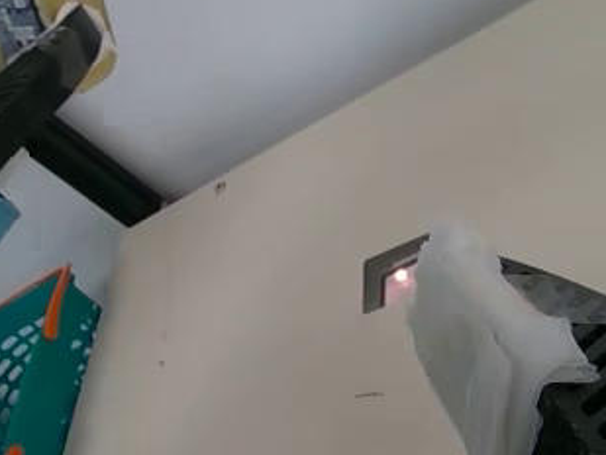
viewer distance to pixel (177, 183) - 36.7 in
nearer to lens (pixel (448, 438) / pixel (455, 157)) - Pixel (448, 438)
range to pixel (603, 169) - 20.4 in
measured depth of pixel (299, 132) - 30.9 in
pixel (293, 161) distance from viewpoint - 29.9 in
